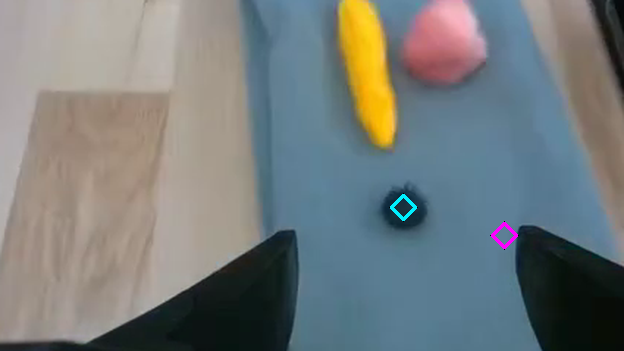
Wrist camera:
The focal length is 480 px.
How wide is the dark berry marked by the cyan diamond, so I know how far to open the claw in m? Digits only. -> 0.015
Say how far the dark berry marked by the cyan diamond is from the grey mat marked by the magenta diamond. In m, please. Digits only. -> 0.037
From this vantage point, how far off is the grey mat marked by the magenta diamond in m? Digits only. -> 0.164
